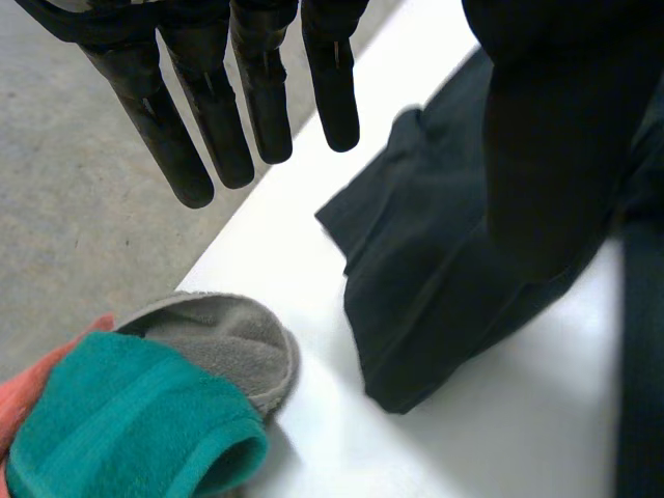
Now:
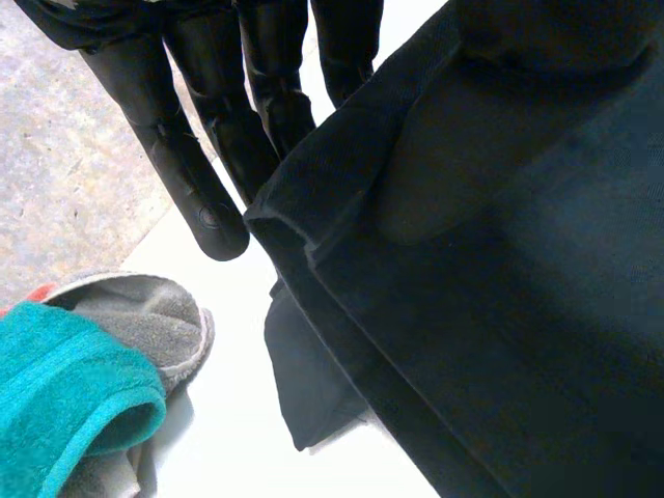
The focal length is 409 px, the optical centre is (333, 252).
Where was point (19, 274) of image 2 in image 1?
[75, 307]
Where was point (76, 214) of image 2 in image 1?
[127, 242]
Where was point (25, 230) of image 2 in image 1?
[80, 262]
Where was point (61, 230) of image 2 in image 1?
[114, 260]
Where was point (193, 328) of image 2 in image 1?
[276, 351]
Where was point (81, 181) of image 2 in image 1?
[132, 208]
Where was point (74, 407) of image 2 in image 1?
[170, 445]
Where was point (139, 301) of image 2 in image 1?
[211, 325]
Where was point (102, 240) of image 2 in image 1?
[154, 267]
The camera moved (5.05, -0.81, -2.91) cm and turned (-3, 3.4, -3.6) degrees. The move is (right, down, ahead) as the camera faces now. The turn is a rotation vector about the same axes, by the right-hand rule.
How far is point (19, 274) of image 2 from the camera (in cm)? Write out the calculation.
In image 1: (75, 307)
Lens distortion: small
With the camera's turn undone = (75, 307) rotated by (3, -3.4, 3.6) degrees = (39, 270)
Disparity in x = 39 - 19 = 20 px
Pixels from centre = 39 - 333 = -294 px
Depth = (focal length · move right - pixels from centre · move ahead) / disparity = (409 · 5.05 - (-294) · (-2.91)) / 20 = (2065.45 - 855.54) / 20 = 1209.91 / 20 = 60.5 cm
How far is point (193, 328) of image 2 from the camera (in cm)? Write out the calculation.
In image 1: (276, 351)
Lens distortion: small
With the camera's turn undone = (276, 351) rotated by (3, -3.4, 3.6) degrees = (246, 325)
Disparity in x = 246 - 193 = 53 px
Pixels from centre = 246 - 333 = -87 px
Depth = (focal length · move right - pixels from centre · move ahead) / disparity = (409 · 5.05 - (-87) · (-2.91)) / 53 = (2065.45 - 253.17) / 53 = 1812.28 / 53 = 34.2 cm
